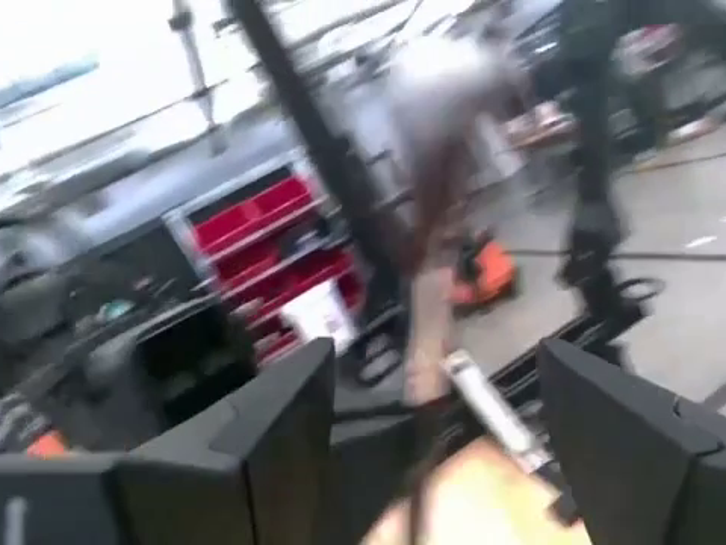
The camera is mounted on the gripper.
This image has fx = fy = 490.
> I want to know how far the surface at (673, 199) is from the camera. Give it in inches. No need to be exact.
About 140 inches
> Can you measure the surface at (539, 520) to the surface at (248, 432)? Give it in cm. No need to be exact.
About 44 centimetres
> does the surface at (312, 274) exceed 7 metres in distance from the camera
No
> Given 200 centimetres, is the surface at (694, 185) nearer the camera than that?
No
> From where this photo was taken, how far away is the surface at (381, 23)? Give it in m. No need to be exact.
About 4.11 metres
